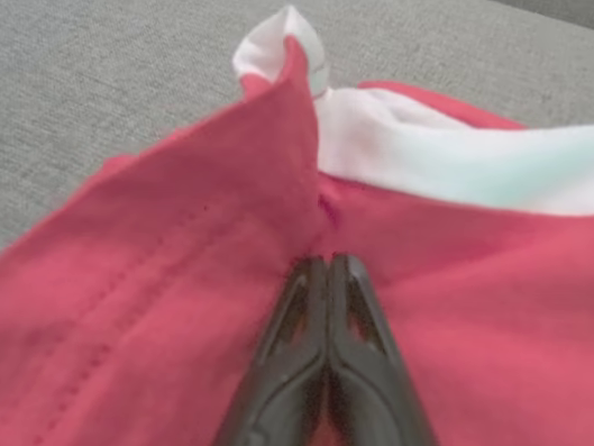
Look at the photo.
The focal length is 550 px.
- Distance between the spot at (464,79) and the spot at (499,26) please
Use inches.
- Around 1.7 in
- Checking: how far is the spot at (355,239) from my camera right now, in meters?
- Around 0.122 m
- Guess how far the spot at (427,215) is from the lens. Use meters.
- Around 0.123 m
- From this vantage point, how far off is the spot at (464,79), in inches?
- Around 7.0 in
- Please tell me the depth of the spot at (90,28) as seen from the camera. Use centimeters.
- Around 18.2 cm
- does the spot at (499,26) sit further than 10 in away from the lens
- Nope
